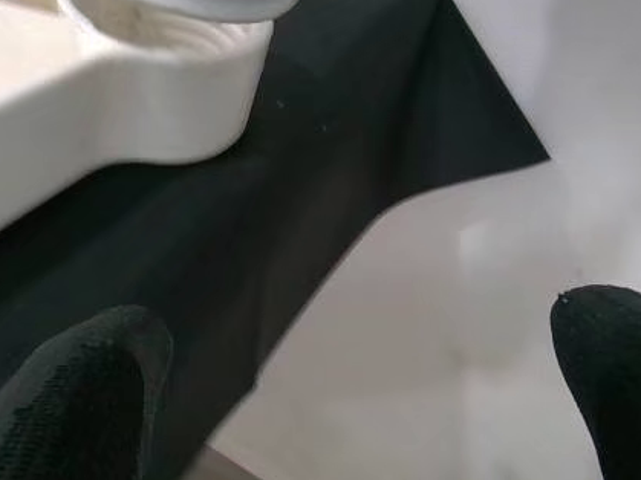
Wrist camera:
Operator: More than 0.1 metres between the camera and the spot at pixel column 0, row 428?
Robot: No.
